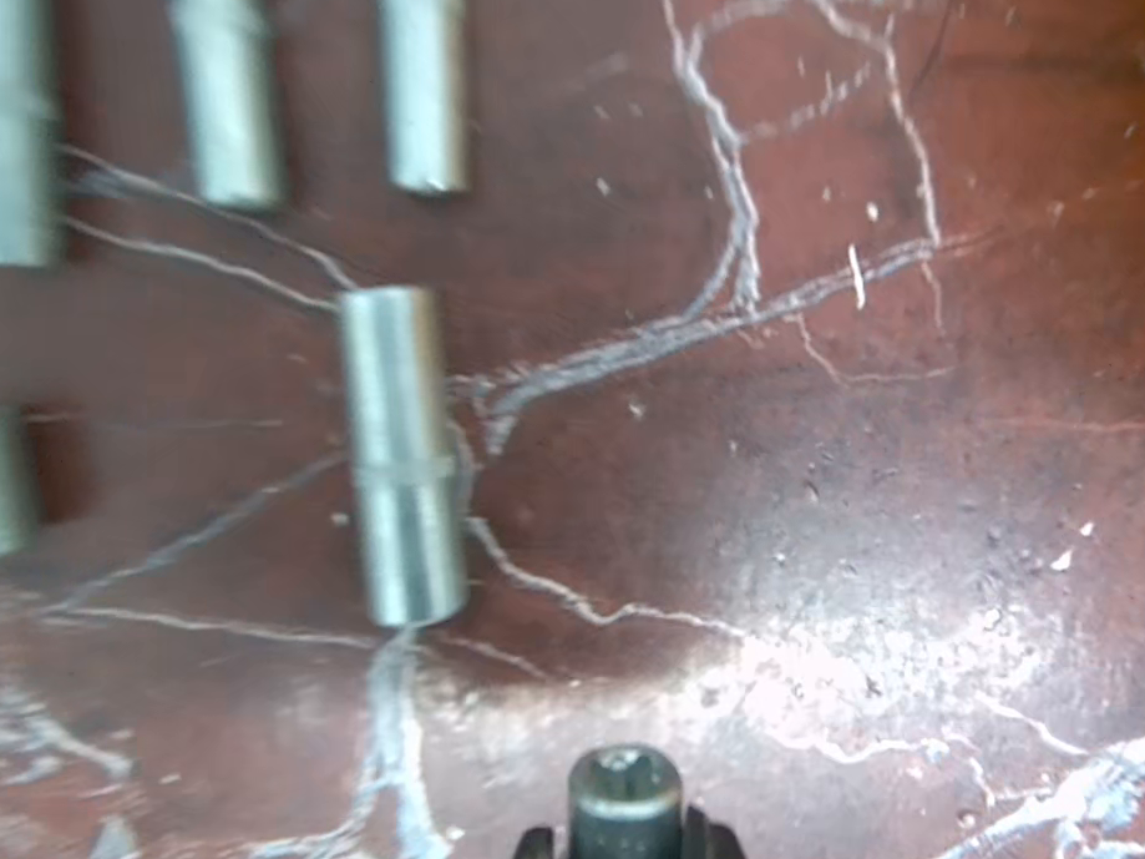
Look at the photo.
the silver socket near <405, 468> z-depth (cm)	13
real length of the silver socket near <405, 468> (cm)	5
